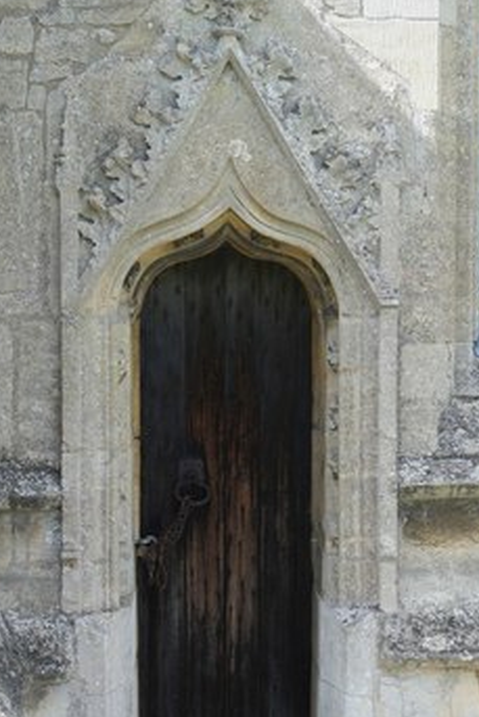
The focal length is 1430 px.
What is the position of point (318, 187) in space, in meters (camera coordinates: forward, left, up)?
(5.45, -0.30, 0.65)

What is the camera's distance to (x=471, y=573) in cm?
560

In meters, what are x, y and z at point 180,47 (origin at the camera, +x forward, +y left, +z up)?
(5.43, 0.22, 1.17)

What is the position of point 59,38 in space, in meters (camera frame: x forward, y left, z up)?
(5.50, 0.68, 1.21)

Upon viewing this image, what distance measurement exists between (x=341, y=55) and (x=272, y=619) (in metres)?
2.44

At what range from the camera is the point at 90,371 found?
17.8 ft

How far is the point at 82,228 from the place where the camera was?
17.8 ft

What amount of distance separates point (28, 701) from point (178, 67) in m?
2.47

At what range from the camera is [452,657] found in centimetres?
541

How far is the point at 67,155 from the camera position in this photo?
214 inches

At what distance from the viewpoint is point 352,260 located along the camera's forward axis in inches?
216

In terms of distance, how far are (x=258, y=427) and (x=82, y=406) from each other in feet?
3.47

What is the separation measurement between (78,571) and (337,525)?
3.34 ft

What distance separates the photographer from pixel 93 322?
5.44m

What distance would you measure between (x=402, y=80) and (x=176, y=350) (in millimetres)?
1520

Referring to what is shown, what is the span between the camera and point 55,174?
546 cm

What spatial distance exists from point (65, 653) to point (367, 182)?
2127mm

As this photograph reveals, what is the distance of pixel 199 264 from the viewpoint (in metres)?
6.18
